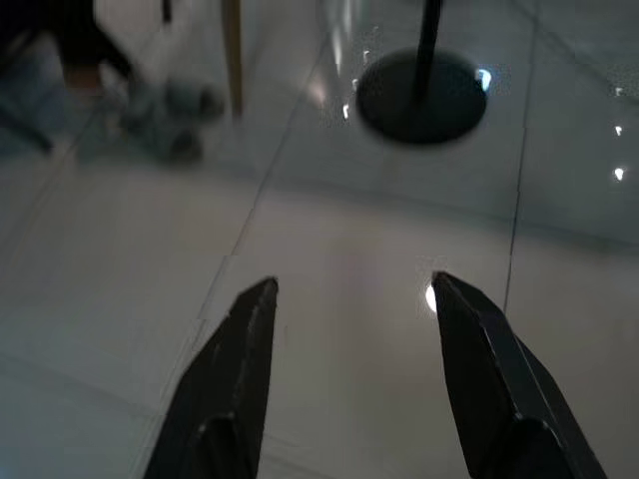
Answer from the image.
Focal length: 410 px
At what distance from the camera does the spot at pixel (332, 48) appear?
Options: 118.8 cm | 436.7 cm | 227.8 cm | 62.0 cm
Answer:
118.8 cm
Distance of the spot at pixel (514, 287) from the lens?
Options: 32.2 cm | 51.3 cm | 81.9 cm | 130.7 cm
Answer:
81.9 cm
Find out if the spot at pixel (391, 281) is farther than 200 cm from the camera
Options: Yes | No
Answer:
No
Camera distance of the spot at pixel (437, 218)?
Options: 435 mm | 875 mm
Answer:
875 mm
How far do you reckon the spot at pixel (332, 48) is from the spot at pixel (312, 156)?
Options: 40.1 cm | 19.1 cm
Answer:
40.1 cm
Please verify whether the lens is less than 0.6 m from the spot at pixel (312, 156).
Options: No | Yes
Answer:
No
